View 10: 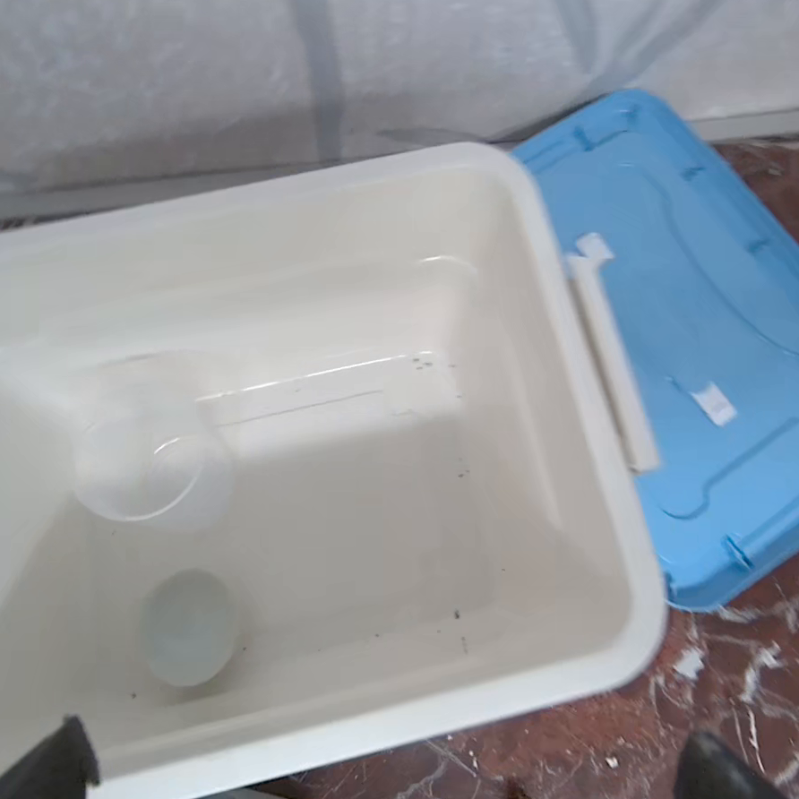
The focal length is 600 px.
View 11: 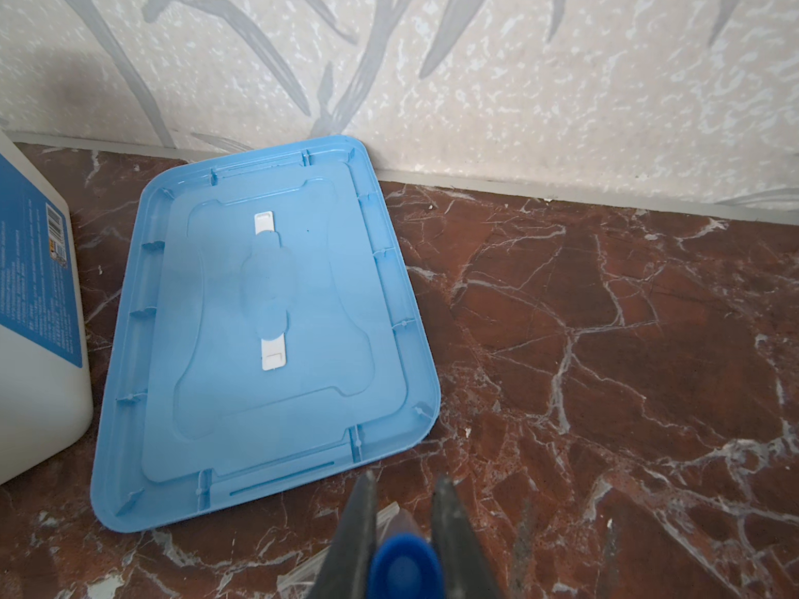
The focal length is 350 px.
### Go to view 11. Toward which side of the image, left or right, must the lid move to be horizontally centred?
right

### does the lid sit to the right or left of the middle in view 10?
right

